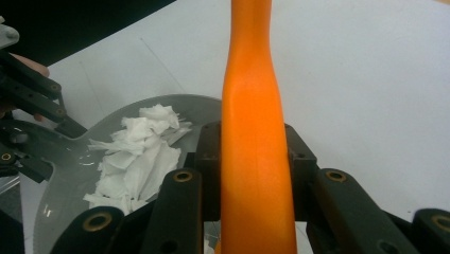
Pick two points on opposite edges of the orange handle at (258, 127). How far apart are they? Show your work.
Actual size ≈ 2.4 cm
Opposite edges: (221, 127), (284, 127)
Size in pixels = 284 - 221 = 63 px
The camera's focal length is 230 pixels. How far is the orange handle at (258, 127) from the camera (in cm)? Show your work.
Distance from the camera = focal length × actual size / size in pixels = 230 × 2.4 / 63 = 8.8 cm
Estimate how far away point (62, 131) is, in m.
0.201
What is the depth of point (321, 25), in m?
0.284
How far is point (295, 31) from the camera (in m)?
0.288
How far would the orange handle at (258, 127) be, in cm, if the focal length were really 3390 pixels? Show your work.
Distance from the camera = focal length × actual size / size in pixels = 3390 × 2.4 / 63 = 129.1 cm
